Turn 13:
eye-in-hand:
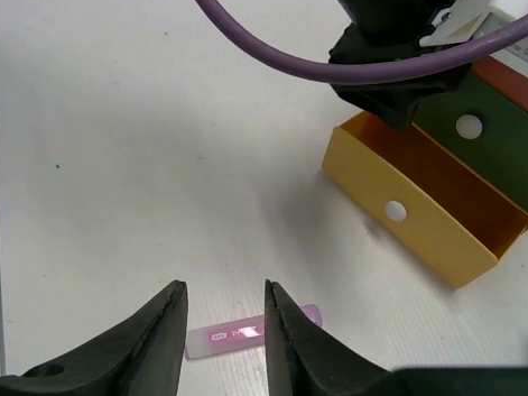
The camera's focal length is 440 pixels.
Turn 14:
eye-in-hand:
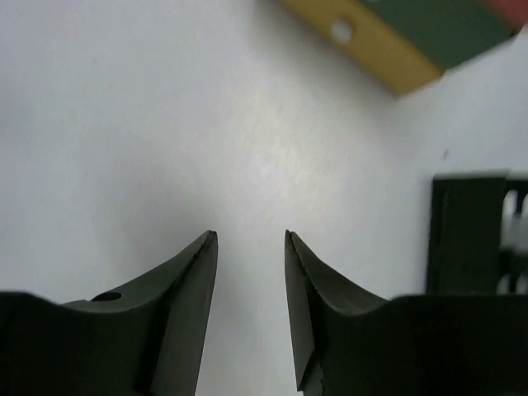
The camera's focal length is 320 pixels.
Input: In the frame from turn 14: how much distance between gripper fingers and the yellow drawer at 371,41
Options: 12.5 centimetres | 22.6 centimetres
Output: 22.6 centimetres
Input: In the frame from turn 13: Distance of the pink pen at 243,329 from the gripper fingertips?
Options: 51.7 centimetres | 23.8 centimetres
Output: 23.8 centimetres
